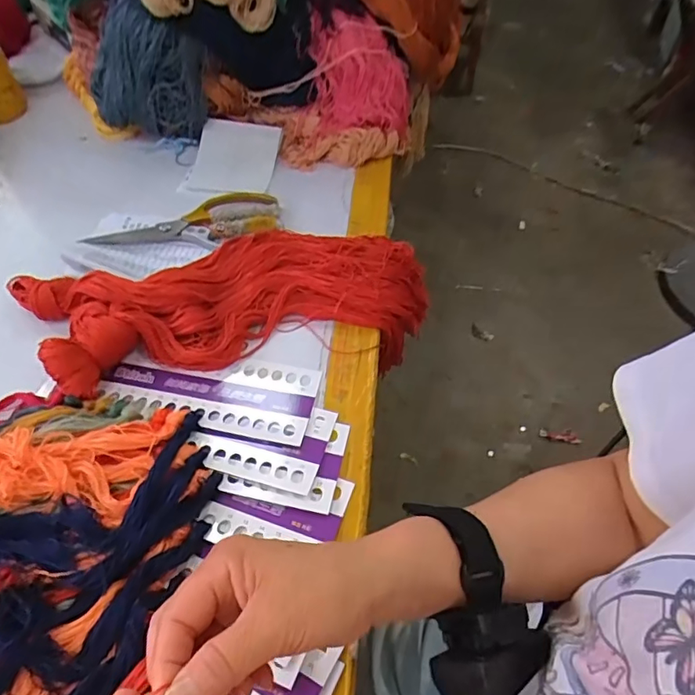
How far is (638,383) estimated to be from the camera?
0.329 meters

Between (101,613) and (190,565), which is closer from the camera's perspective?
(101,613)

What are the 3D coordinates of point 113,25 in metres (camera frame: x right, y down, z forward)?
(-0.287, -0.390, 0.654)

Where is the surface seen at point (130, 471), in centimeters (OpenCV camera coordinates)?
(-16.7, 9.6, 38.5)

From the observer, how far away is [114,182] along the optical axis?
668mm

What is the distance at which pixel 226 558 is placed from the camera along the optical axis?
23.5cm

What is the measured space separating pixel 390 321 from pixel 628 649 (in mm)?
354

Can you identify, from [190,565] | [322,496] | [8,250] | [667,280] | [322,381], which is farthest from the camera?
[667,280]

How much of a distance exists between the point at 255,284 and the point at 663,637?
421mm

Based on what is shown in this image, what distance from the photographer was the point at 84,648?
0.294 meters

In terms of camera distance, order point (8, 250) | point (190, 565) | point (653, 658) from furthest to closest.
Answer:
point (8, 250), point (190, 565), point (653, 658)

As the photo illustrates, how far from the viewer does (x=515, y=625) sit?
260 mm

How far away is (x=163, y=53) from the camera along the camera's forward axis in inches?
25.91

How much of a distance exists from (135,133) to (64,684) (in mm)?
685

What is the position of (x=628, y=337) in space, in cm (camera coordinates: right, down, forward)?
(78.3, -2.3, 151.1)

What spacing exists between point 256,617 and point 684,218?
2241mm

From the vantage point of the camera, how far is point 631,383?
33.2 centimetres

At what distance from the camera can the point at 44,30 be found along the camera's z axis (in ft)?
3.228

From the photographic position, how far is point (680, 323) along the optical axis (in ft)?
5.119

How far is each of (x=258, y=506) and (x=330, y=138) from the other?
1.693 ft

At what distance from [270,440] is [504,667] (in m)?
0.240

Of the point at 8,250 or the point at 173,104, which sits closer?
the point at 8,250

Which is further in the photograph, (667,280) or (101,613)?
(667,280)
